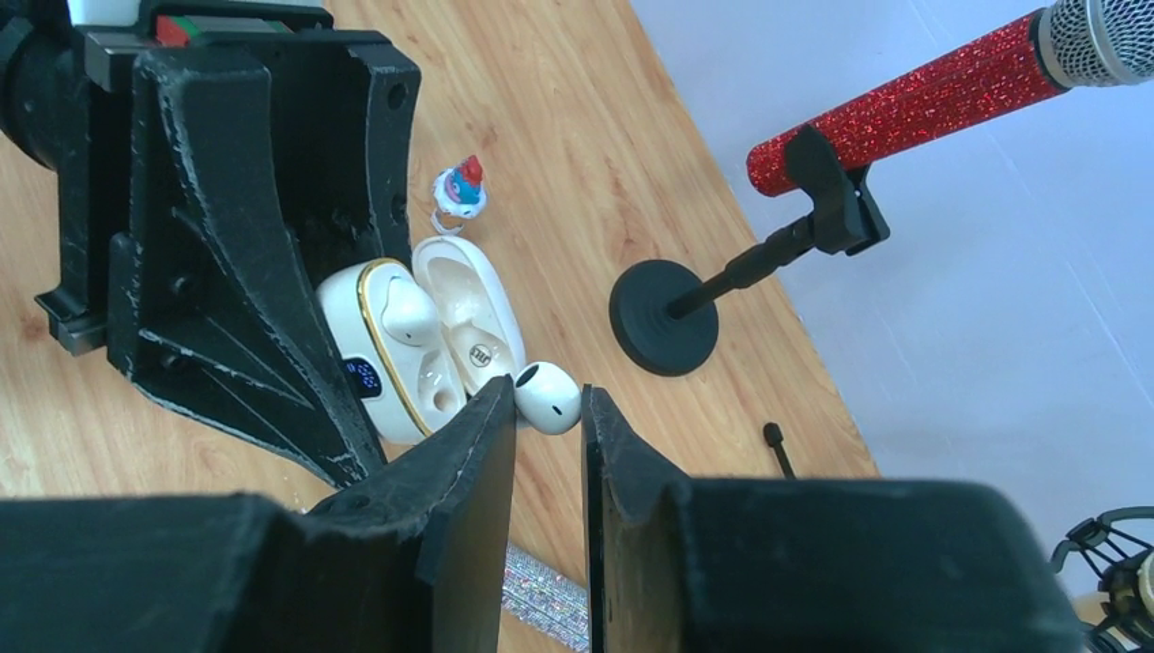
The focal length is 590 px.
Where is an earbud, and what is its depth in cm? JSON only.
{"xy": [546, 393], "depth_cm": 14.1}
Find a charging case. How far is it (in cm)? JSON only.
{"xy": [414, 381], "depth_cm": 15.4}
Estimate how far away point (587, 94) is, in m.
0.591
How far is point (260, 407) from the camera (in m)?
0.168
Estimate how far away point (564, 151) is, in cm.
55.7
